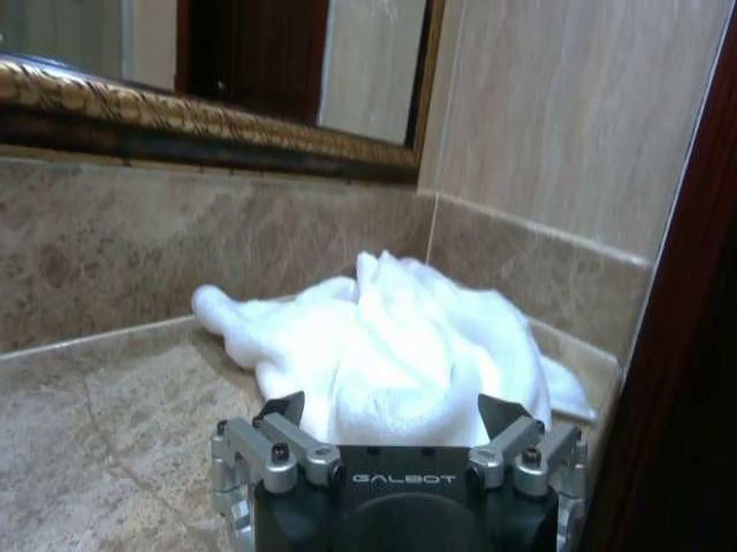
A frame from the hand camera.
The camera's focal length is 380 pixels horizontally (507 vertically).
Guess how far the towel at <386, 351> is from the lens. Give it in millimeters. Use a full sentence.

Looking through the camera, the towel at <386, 351> is about 329mm away.

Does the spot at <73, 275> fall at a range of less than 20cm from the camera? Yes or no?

no

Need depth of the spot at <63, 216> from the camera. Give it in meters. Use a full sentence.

The camera is separated from the spot at <63, 216> by 0.317m.

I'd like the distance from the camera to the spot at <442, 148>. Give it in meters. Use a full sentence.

The spot at <442, 148> is at a depth of 0.737m.

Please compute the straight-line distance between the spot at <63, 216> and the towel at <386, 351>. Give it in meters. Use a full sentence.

The real-world distance between the spot at <63, 216> and the towel at <386, 351> is approximately 0.287m.

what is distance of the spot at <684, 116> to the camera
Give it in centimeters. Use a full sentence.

The depth of the spot at <684, 116> is 51.6cm.

